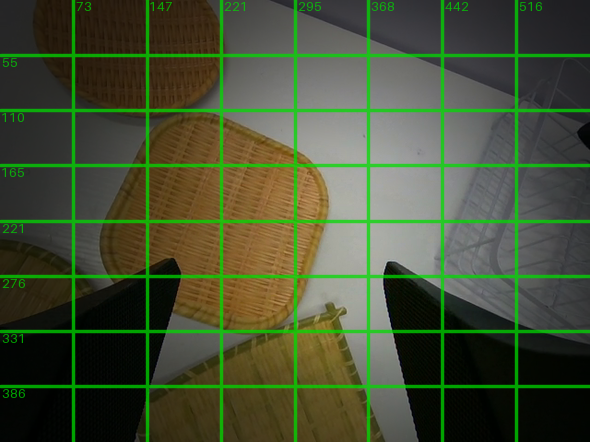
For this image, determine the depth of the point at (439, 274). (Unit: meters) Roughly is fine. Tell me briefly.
About 0.44 m from the camera.
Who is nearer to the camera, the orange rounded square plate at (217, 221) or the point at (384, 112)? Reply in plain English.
The orange rounded square plate at (217, 221), by the look of it.
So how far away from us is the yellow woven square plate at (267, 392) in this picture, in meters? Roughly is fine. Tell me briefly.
Approximately 0.35 m.
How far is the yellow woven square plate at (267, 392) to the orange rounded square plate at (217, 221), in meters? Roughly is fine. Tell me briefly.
About 0.18 m apart.
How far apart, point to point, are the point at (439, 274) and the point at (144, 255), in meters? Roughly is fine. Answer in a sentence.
It comes to 0.34 m.
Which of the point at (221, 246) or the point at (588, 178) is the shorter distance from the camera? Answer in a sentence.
The nearer one is the point at (221, 246).
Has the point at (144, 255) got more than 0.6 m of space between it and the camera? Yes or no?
No.
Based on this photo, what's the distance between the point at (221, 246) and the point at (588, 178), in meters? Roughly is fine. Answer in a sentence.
I'd say 0.57 m.
